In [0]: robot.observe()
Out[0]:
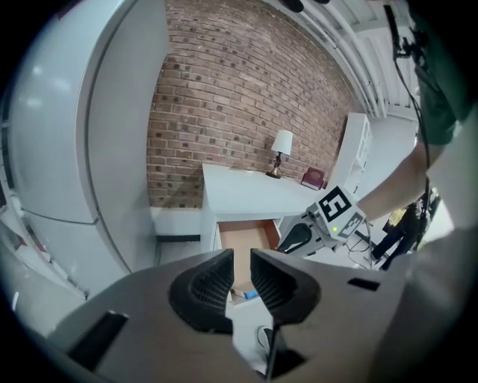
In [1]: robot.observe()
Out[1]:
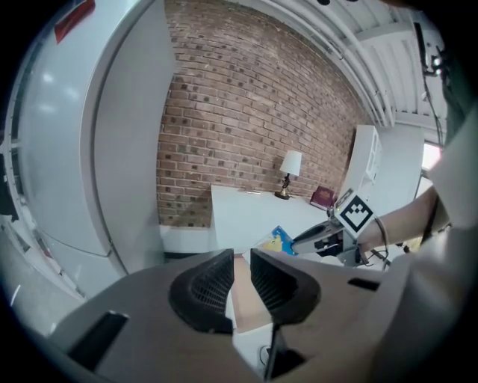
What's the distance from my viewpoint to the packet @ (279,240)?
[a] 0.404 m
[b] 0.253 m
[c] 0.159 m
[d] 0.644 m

[b] 0.253 m

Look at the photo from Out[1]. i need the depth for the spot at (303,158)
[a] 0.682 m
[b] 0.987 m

[b] 0.987 m

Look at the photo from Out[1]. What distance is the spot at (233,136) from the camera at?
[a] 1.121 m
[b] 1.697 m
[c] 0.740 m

[c] 0.740 m

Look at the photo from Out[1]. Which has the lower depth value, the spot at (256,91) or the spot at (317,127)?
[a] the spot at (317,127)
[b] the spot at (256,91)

[b] the spot at (256,91)

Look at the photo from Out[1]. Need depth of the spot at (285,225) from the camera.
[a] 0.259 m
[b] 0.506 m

[b] 0.506 m

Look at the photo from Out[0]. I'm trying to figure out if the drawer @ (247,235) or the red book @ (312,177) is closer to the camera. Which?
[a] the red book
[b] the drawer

[b] the drawer

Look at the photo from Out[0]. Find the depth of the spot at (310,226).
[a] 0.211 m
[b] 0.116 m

[a] 0.211 m

